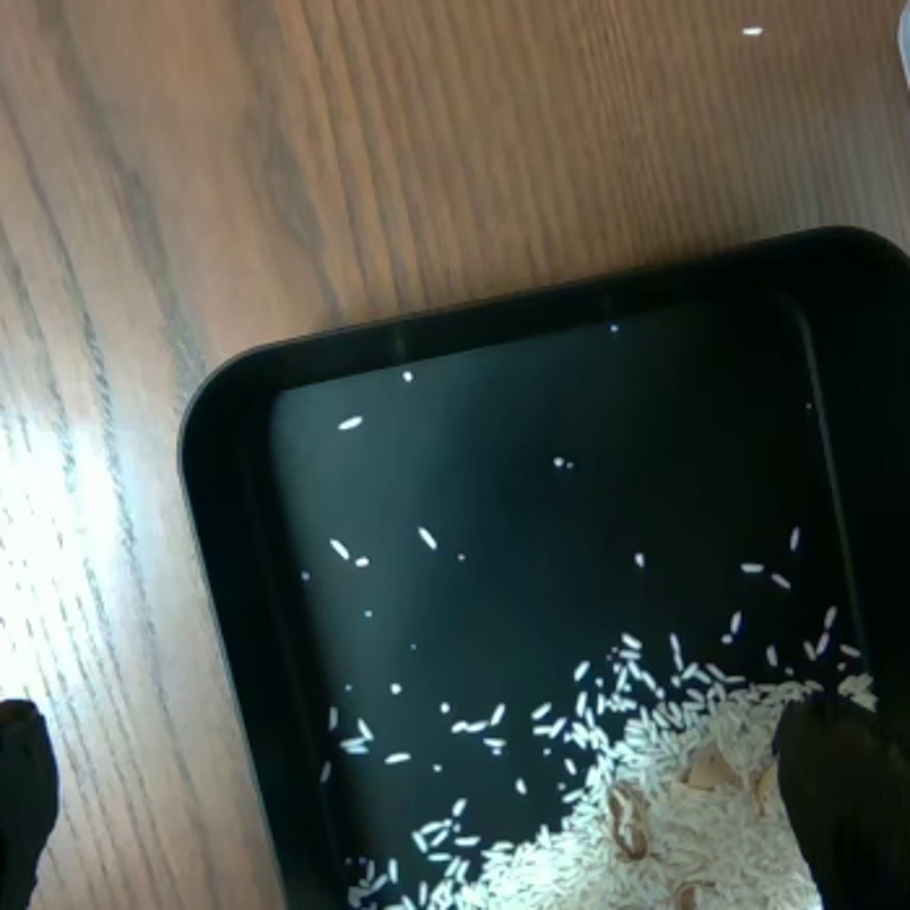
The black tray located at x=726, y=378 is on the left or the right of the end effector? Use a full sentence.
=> To line up with the black tray located at x=726, y=378, the gripper must shift right.
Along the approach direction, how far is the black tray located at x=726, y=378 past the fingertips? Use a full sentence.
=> The forward offset of the black tray located at x=726, y=378 from the gripper's fingertips along the tool axis is 0.158 m.
